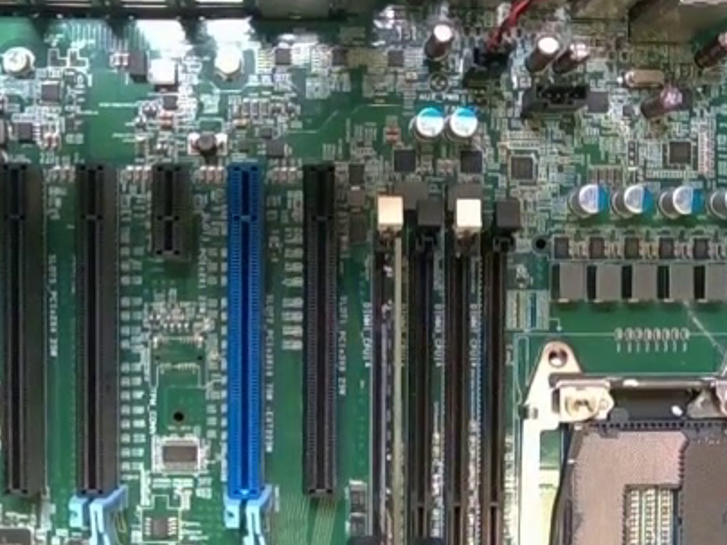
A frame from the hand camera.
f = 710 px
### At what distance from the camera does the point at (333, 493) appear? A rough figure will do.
196 mm

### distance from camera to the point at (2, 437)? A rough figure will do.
186 mm

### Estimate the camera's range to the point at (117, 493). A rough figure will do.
190 mm

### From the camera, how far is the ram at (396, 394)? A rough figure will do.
197 mm

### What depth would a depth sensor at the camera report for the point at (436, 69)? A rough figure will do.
203 mm

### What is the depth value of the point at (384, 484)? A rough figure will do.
199 mm

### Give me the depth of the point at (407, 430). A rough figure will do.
199 mm

